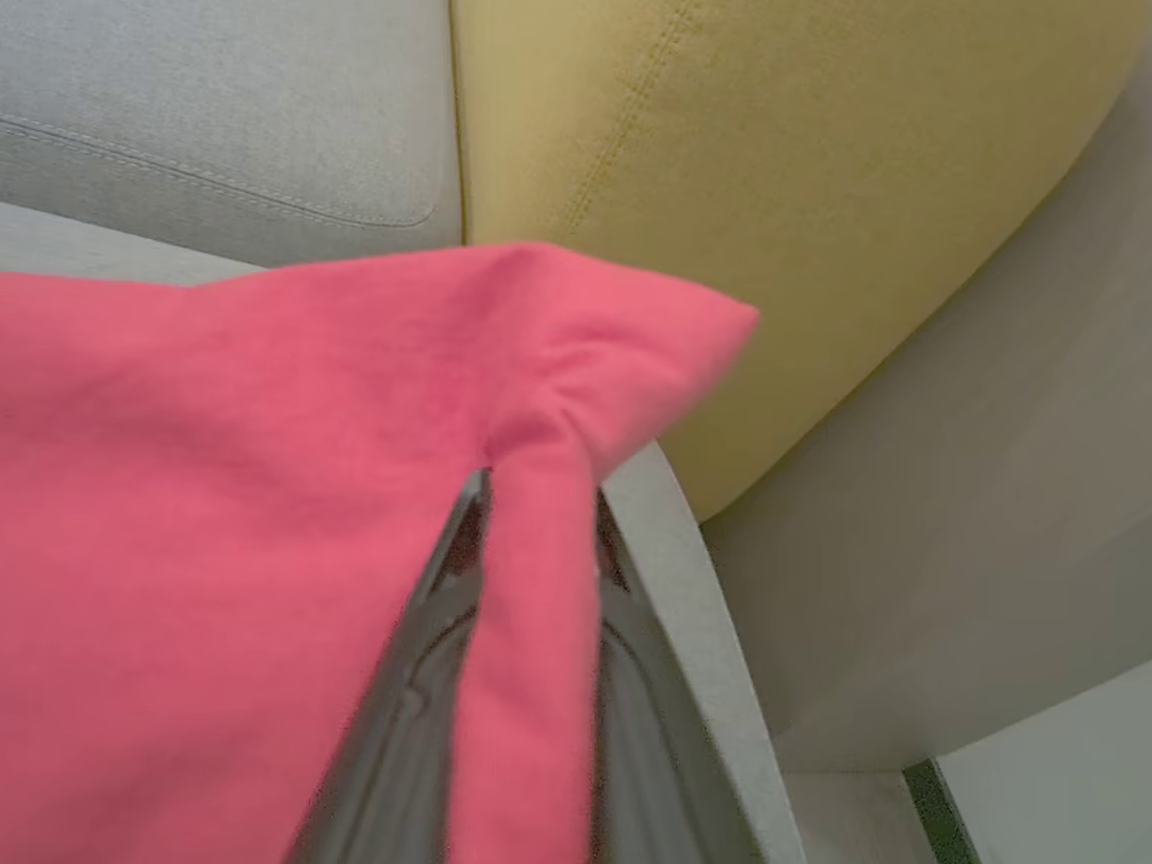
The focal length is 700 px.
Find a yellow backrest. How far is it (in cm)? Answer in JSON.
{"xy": [796, 50], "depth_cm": 34.9}
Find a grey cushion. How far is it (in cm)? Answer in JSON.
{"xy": [123, 43], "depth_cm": 44.8}
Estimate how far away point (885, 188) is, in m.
0.40
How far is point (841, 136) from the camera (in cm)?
37.8
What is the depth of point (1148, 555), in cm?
40.1
